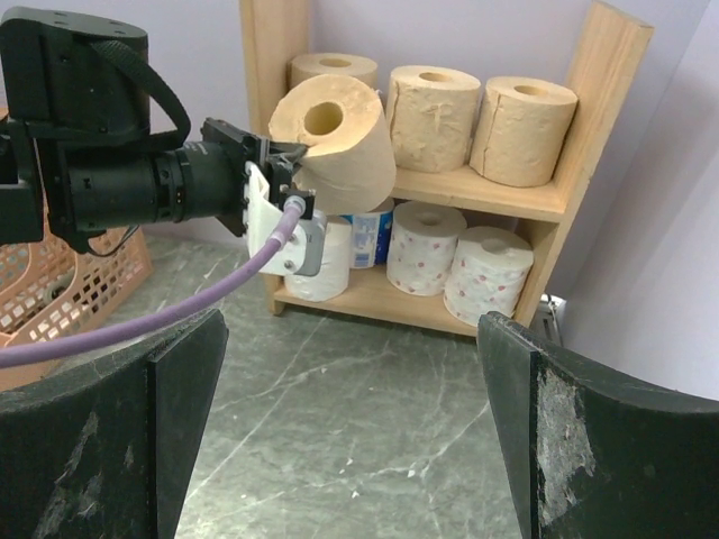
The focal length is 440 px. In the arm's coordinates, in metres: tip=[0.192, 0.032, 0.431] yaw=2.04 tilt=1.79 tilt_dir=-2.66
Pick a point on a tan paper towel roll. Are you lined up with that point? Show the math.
Tan paper towel roll: pixel (333, 112)
Where the gripper would land if lowered vertically: below the image
Gap right in the image ≈ -0.028 m
Gap up in the image ≈ 0.332 m
Image right, in the arm's axes = (cos(yaw), sin(yaw)) = (cos(2.04), sin(2.04)) = (-0.452, 0.892)
Image up, in the arm's axes = (-sin(yaw), cos(yaw)) = (-0.892, -0.452)
Move = gap right × image right + gap up × image up = -0.028 × (-0.452, 0.892) + 0.332 × (-0.892, -0.452) = (-0.283, -0.175) m
New position = tip + move = (0.192, 0.032) + (-0.283, -0.175) = (-0.091, -0.143) m
Distance to move = √((-0.283)² + (-0.175)²) = 0.333 m
Lined up (within 0.02 m)? 0.333 ≥ 0.02, so no
